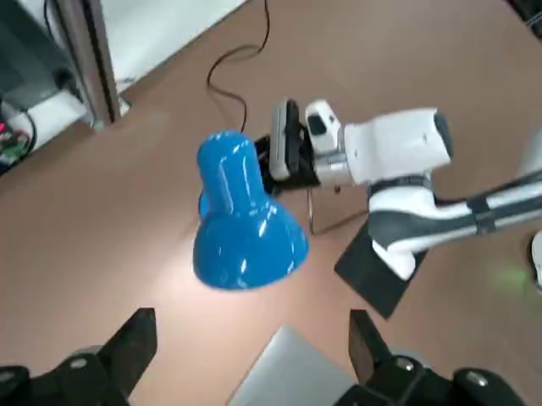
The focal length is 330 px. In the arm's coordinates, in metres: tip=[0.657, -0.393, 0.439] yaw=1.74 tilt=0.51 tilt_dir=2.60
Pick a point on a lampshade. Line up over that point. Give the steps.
Lampshade: pixel (245, 227)
Where the gripper would land: (184, 297)
Offset right in the image ~ 0.019 m
Offset up in the image ~ 0.061 m
Image right, in the arm's axes = (cos(yaw), sin(yaw)) = (cos(1.74), sin(1.74)) = (-0.168, 0.986)
Image up, in the arm's axes = (-sin(yaw), cos(yaw)) = (-0.986, -0.168)
Move = offset right * image right + offset up * image up = 0.019 * (-0.168, 0.986) + 0.061 * (-0.986, -0.168) = (-0.063, 0.008) m
New position = tip + move = (0.657, -0.393) + (-0.063, 0.008) = (0.594, -0.385) m
Distance to move = sqrt((-0.063)**2 + 0.008**2) = 0.064 m
Lined up before moving (within 0.02 m)? 0.064 >= 0.02, so no
